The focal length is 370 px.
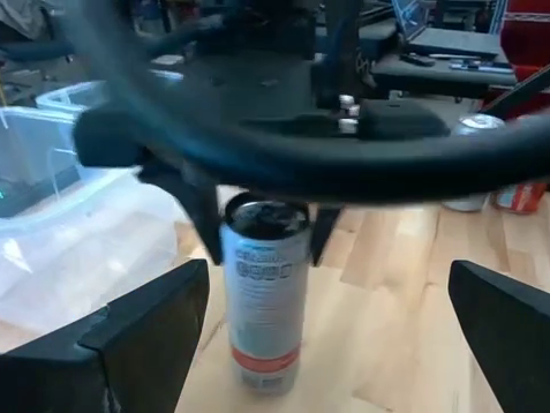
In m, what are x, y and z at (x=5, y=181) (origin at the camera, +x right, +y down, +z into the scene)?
(-0.334, -0.031, 0.480)

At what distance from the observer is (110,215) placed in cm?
41.3

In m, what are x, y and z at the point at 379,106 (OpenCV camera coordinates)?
(0.055, -0.052, 0.193)

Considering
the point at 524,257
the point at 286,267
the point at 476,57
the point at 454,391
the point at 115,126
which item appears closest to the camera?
the point at 115,126

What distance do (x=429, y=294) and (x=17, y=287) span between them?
0.433 m

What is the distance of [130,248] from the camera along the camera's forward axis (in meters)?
0.462

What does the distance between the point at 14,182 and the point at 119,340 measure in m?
0.529

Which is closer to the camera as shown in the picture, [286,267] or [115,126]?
[115,126]

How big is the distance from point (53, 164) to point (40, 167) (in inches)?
0.84

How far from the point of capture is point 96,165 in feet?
0.632

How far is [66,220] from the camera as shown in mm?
269

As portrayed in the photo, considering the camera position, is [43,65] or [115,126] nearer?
[115,126]

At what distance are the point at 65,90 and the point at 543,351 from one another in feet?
1.877

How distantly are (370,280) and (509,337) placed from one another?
12.96 inches

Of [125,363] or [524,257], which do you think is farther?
[524,257]

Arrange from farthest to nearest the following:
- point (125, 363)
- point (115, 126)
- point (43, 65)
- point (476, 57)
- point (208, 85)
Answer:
point (43, 65), point (476, 57), point (115, 126), point (208, 85), point (125, 363)

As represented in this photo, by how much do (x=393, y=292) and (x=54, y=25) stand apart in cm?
436.4

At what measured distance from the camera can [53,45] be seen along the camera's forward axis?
3.625 metres

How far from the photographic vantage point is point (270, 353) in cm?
26.2

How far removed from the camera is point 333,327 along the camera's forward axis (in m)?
0.348

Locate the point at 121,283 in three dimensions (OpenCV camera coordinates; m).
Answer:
(-0.165, 0.083, 0.411)

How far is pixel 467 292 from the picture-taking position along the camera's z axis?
3.71 inches

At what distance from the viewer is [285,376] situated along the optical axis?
28.4 centimetres
